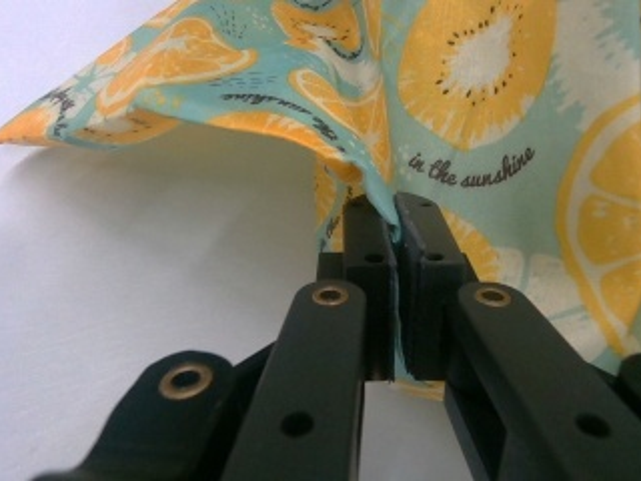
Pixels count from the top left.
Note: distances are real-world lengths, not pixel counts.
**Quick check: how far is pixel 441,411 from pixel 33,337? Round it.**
Around 14 cm.

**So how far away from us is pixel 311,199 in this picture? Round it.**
Around 20 cm.

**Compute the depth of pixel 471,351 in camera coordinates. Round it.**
Around 7 cm.

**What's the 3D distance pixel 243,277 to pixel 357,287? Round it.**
Around 10 cm.

